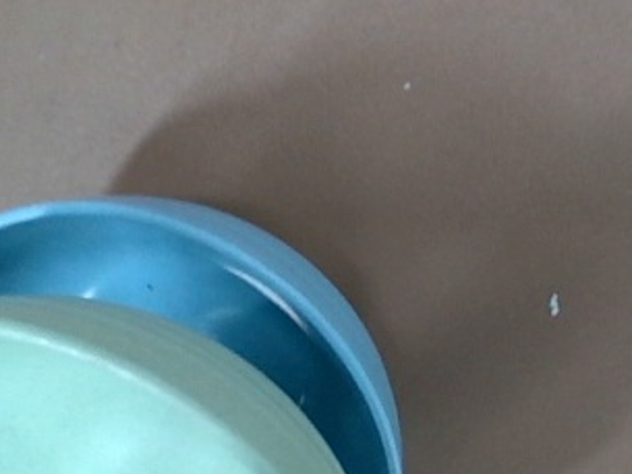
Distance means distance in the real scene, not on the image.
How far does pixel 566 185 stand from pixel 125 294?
116mm

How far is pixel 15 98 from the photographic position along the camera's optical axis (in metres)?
0.230

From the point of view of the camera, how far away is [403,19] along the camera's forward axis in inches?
7.75

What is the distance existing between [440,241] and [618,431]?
0.074 metres

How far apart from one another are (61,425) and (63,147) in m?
0.077

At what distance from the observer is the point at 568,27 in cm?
18.6

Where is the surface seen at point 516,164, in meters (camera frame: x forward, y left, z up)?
(0.199, -0.050, 0.018)

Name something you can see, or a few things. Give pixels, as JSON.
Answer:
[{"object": "blue bowl", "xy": [291, 330]}]

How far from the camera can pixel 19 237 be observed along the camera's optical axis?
7.95 inches

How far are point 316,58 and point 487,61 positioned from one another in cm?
4.2

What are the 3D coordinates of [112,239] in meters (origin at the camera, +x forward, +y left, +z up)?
(0.209, 0.050, -0.001)

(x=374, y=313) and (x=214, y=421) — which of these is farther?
(x=374, y=313)

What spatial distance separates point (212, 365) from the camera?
0.144 meters

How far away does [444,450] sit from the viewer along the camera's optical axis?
226 millimetres

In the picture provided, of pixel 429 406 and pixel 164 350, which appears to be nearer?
pixel 164 350

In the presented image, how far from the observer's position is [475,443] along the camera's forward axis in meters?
0.223

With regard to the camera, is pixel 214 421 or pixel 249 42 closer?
pixel 214 421

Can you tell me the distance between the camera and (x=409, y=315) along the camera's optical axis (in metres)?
0.217
